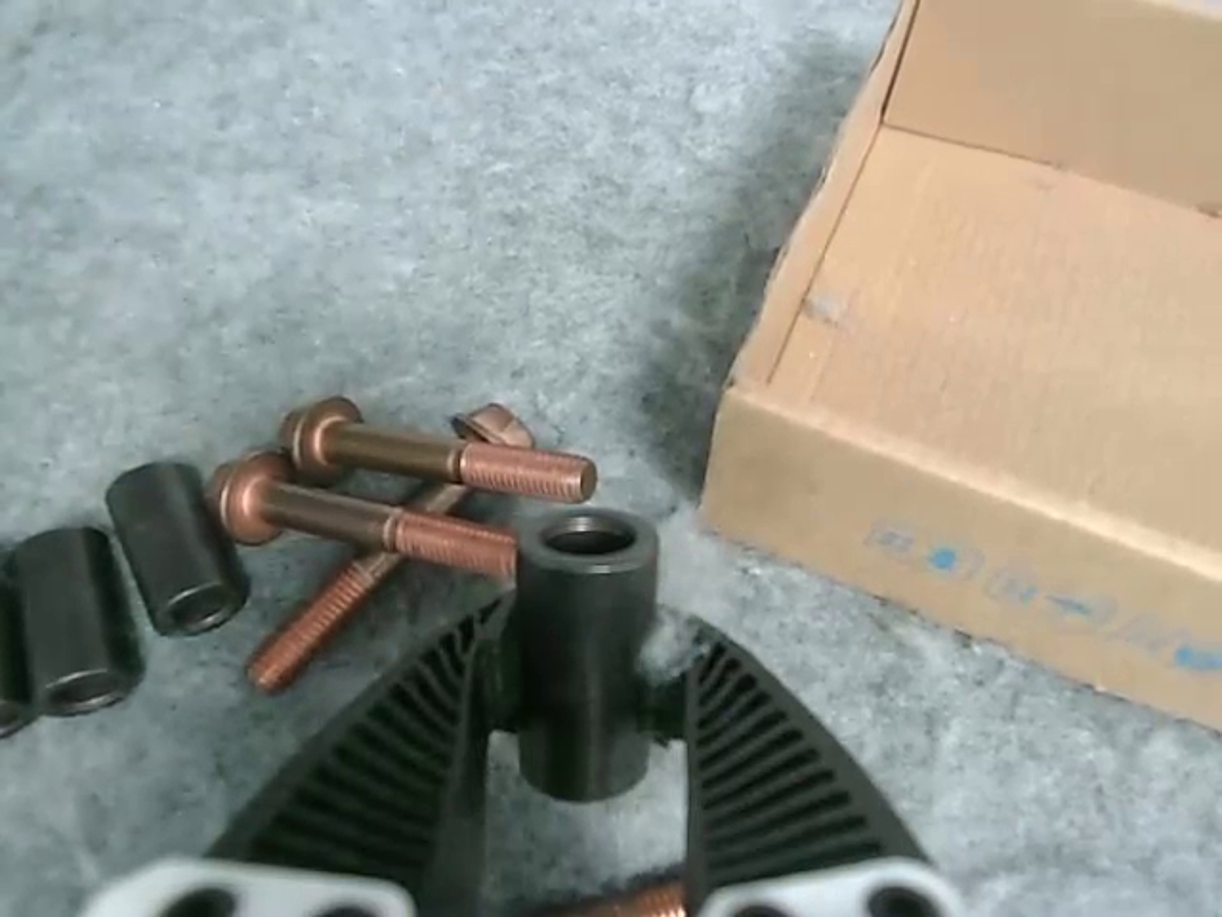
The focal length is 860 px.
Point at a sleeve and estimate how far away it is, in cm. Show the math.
Pixel: (583, 619)
Edges: (565, 799), (584, 507)
Apparent size = √((584 − 565)² + (799 − 507)²) = 293 px
True size ≈ 4.1 cm
Depth = focal length × true size / apparent size = 860 × 4.1 / 293 = 12.0 cm
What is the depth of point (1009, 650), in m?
0.17
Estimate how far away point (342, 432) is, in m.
0.19
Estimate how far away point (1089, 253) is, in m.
0.23
